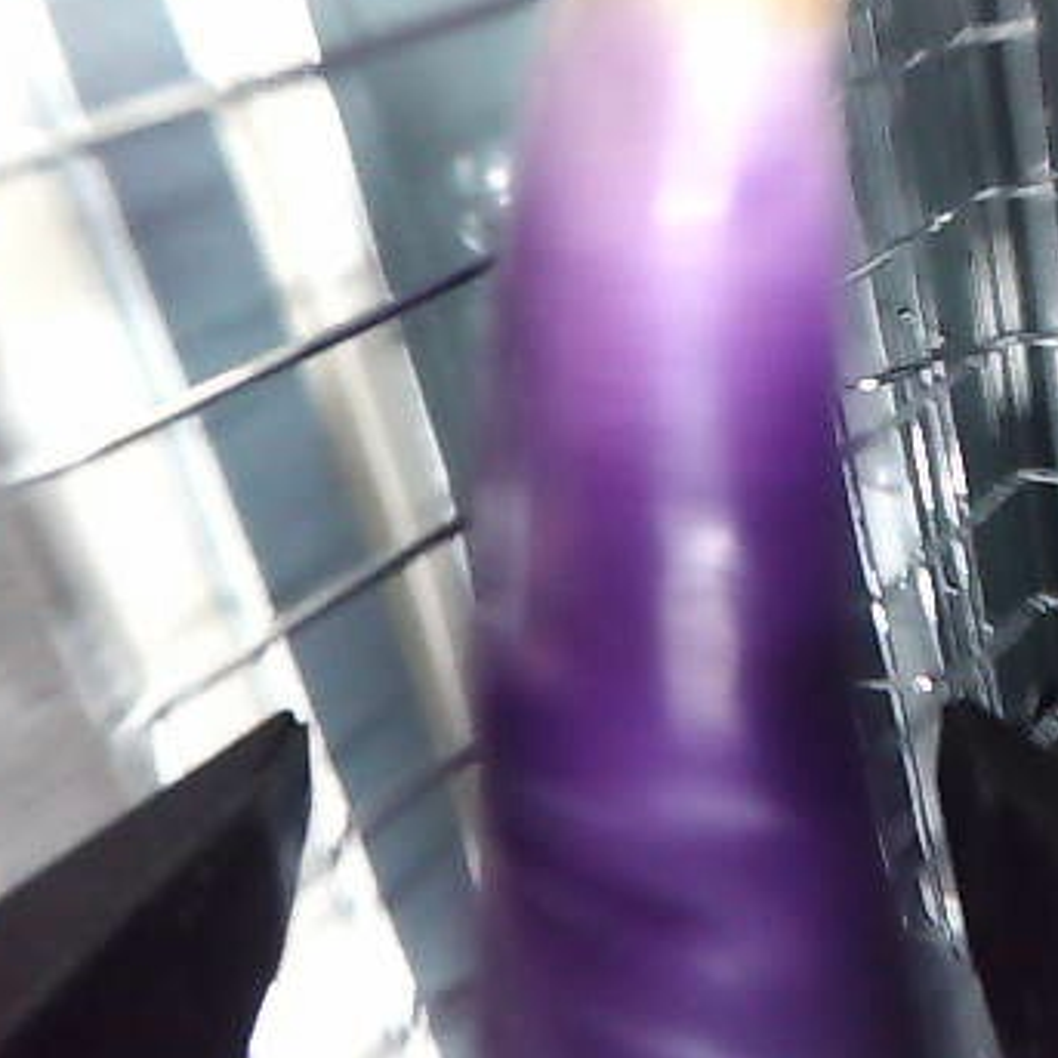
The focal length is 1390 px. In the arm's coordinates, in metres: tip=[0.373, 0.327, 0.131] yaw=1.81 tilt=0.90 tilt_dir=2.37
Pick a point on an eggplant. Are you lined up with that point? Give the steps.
Eggplant: pixel (677, 609)
Where the gripper would land if lowered vertically: (634, 752)
Gap right in the image ≈ -0.015 m (as if seen from straight overhead; perspective puts the point's pixel right of the landing spot)
Gap up in the image ≈ 0.014 m
Image right, in the arm's axes = (cos(yaw), sin(yaw)) = (cos(1.81), sin(1.81)) = (-0.237, 0.972)
Image up, in the arm's axes = (-sin(yaw), cos(yaw)) = (-0.972, -0.237)
Move = gap right · image right + gap up · image up = -0.015 · (-0.237, 0.972) + 0.014 · (-0.972, -0.237) = (-0.010, -0.018) m
Target = tip + move = (0.373, 0.327) + (-0.010, -0.018) = (0.363, 0.309) m
Length of the move = √((-0.010)² + (-0.018)²) = 0.021 m
Lined up (within 0.02 m)? 0.021 ≥ 0.02, so no
